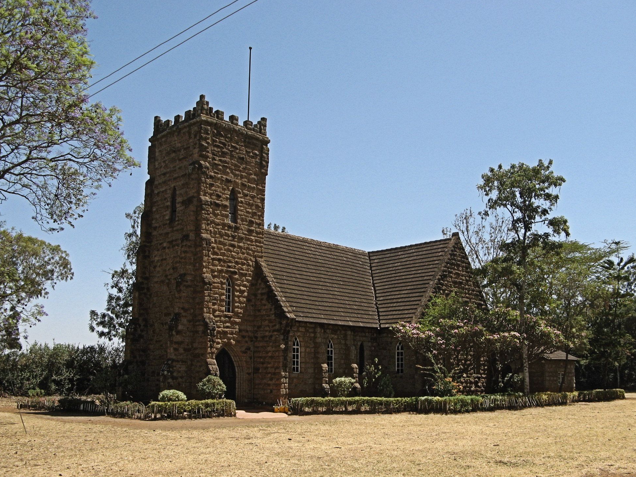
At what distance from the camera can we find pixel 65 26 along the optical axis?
21400mm

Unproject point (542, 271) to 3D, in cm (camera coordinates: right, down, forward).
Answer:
(1384, 204, 3692)

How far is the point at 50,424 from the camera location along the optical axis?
21126mm

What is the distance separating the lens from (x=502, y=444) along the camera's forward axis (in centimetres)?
1717

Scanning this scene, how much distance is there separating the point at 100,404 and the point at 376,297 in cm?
1750

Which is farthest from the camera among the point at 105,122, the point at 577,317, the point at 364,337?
the point at 577,317

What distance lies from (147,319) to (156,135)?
9639 mm

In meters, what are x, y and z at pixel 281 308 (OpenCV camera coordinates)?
(-1.74, 3.36, 28.68)

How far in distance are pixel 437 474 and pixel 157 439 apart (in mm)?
8705

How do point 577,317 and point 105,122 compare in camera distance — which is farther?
point 577,317

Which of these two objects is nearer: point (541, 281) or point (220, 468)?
point (220, 468)

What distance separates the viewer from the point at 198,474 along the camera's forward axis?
12.8m

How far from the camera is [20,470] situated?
12990 mm

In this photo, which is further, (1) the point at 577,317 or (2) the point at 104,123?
(1) the point at 577,317

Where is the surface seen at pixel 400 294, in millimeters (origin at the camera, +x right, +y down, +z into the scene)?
(4856, 3331, 35282)

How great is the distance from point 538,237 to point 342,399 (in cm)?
1654

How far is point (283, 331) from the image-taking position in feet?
93.1

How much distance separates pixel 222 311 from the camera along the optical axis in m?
28.6

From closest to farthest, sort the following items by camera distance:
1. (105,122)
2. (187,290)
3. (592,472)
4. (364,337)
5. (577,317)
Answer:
(592,472), (105,122), (187,290), (364,337), (577,317)

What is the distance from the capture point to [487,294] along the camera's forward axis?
4437cm

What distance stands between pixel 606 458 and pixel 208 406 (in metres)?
14.8

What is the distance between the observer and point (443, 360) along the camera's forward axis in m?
30.4

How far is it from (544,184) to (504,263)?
5.26 meters
